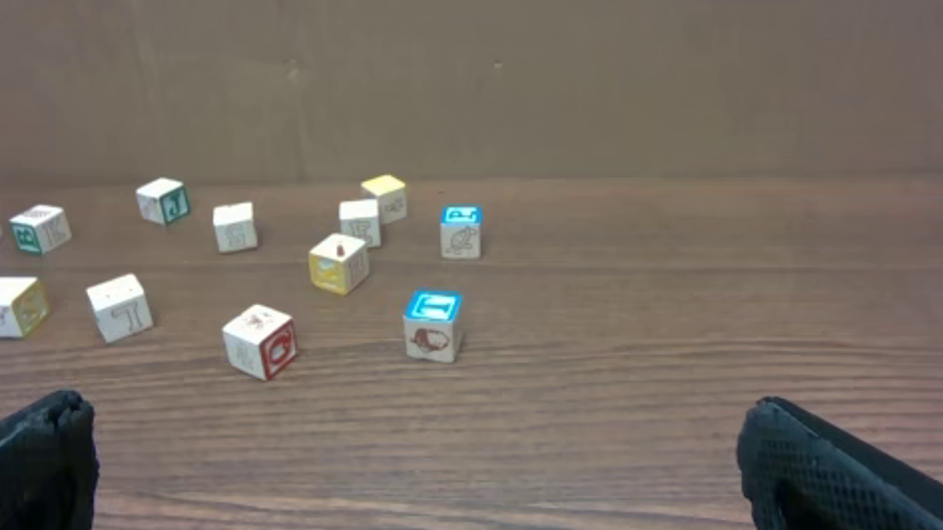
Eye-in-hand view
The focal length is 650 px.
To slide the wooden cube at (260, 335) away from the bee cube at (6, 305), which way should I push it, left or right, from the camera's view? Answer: right
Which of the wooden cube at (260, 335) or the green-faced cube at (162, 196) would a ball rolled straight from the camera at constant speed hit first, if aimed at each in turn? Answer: the wooden cube
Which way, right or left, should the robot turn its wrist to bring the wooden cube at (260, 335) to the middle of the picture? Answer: left
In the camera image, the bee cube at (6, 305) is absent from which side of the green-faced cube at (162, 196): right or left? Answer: right
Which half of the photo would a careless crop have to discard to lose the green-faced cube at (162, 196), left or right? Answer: left
